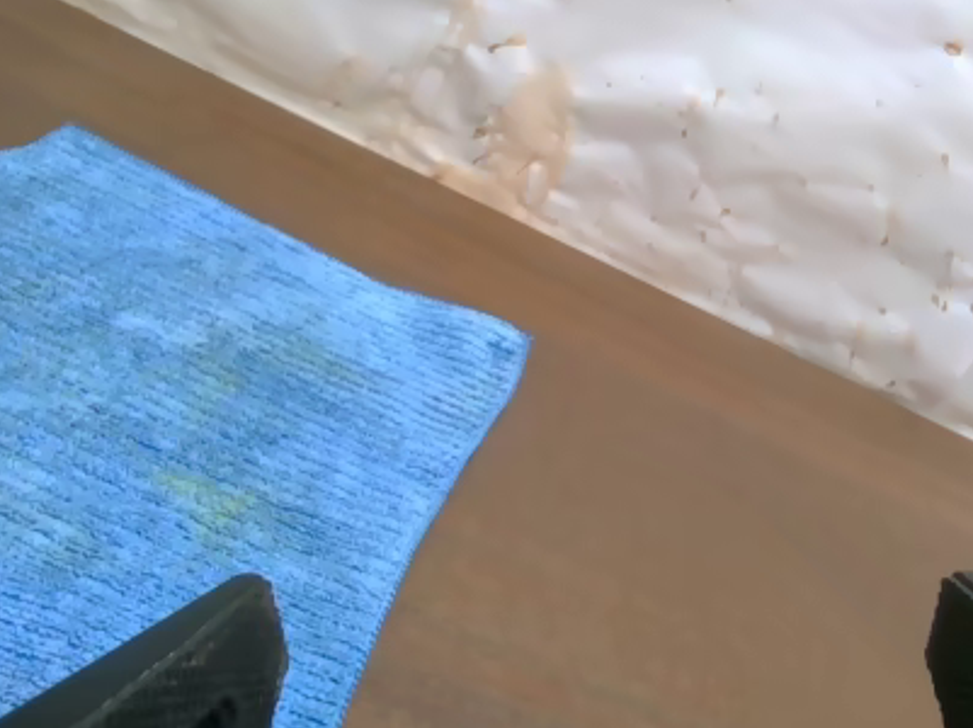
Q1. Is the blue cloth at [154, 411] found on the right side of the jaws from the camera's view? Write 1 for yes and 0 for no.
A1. 0

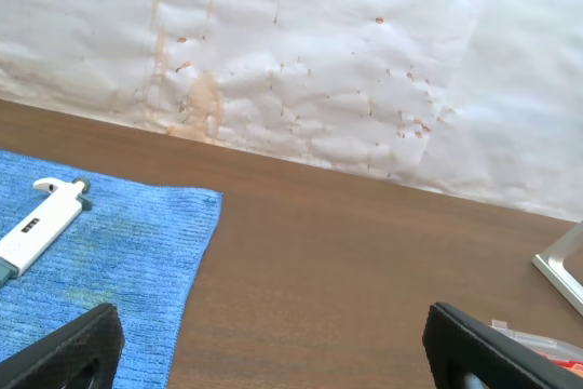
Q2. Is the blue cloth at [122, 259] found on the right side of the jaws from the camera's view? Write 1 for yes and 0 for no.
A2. 0

